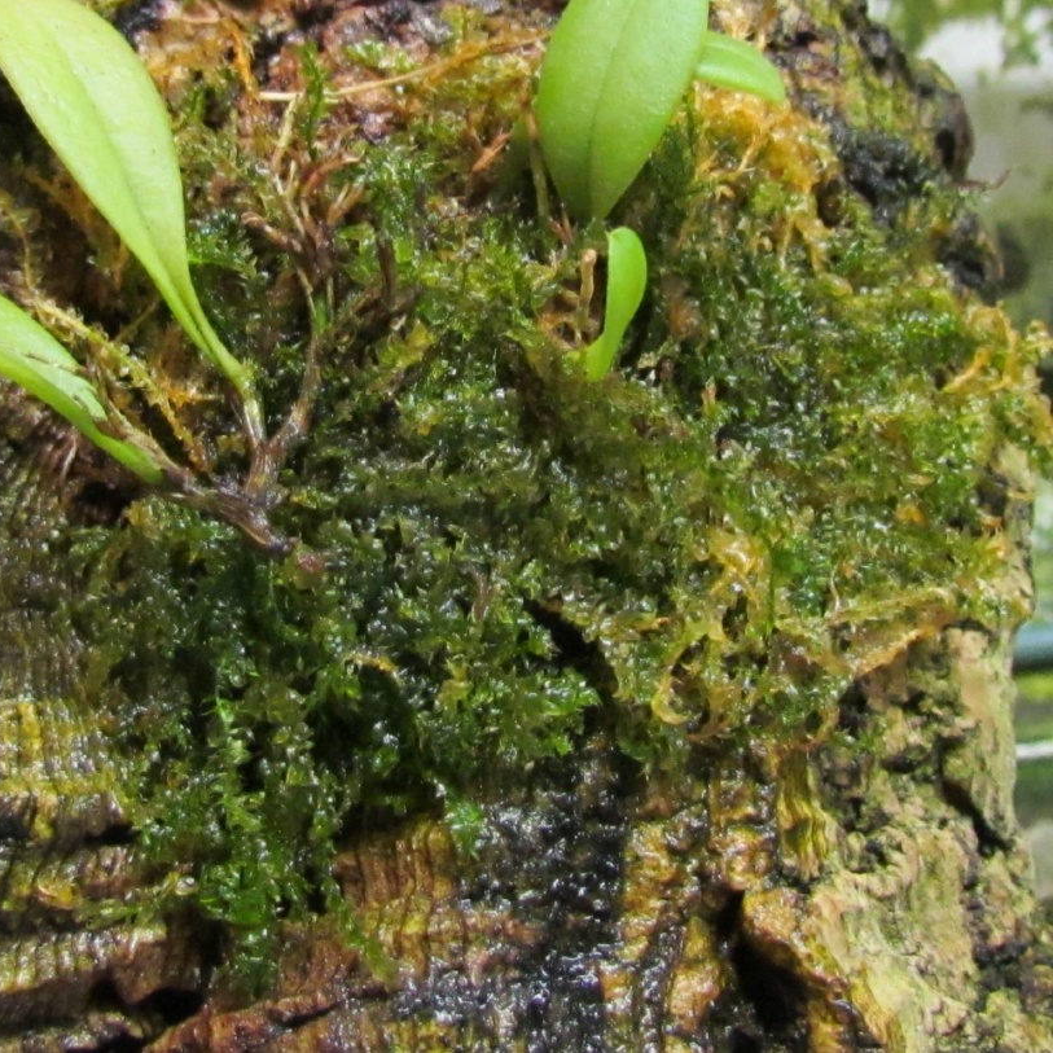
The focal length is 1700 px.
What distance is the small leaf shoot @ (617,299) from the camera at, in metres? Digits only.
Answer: 0.120
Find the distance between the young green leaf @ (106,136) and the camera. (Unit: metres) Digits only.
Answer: 0.120
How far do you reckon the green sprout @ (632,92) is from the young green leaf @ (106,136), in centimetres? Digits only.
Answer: 3.8
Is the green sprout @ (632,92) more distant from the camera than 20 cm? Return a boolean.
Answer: false
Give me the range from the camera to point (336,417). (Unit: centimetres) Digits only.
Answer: 12.4
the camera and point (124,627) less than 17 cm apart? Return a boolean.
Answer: true
